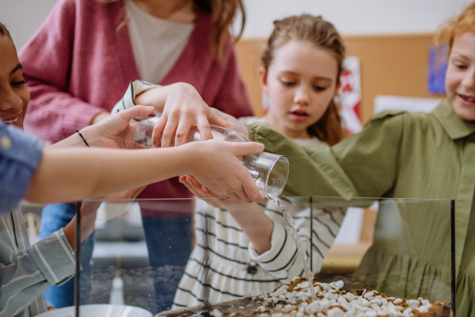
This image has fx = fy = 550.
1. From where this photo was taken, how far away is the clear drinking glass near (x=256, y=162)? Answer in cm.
Approximately 80.9 cm.
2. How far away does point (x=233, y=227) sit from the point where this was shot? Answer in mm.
Approximately 851 mm.
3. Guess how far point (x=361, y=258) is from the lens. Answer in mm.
Approximately 921 mm.
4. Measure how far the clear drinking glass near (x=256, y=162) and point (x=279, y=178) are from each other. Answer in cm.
Approximately 5.3 cm.
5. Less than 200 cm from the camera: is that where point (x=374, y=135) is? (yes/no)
Yes.
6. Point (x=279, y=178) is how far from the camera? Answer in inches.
Approximately 33.0 in.
